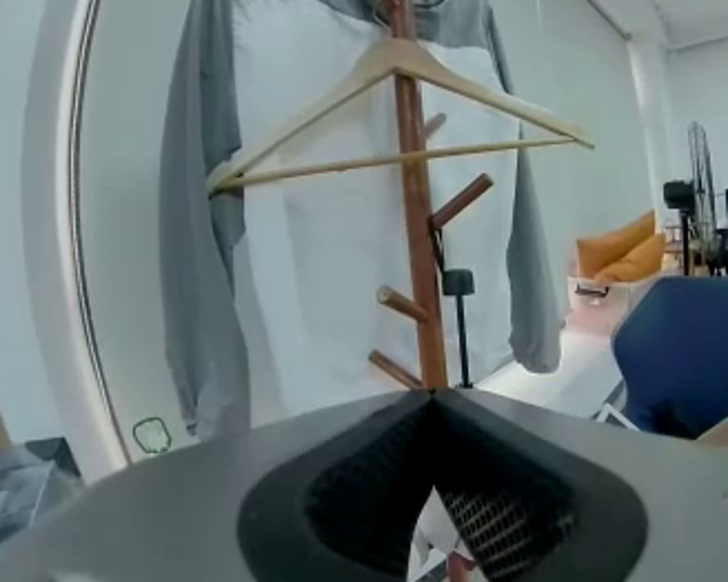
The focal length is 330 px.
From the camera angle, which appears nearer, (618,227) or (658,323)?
(658,323)

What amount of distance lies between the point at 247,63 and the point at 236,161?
10.7cm

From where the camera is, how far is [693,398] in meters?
0.62

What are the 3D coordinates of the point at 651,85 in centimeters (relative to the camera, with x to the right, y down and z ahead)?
(261.4, -182.5, 199.3)

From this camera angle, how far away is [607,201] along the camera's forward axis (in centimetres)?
169.4

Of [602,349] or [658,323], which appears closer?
[658,323]

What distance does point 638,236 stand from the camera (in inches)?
49.54

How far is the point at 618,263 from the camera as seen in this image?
1229mm

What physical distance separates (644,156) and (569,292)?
201.0cm

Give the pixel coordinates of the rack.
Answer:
[411,147]

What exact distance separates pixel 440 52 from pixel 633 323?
0.87m

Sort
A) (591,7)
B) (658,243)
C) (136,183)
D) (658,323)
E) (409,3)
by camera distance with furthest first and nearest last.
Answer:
(591,7)
(658,243)
(658,323)
(136,183)
(409,3)

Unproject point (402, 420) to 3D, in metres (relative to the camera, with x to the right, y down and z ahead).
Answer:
(0.010, 0.038, 0.097)

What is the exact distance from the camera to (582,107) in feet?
4.83

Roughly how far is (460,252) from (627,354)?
2.420 ft

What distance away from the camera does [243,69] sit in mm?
308

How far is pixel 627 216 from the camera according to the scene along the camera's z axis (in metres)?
1.91

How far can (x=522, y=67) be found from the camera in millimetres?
1147
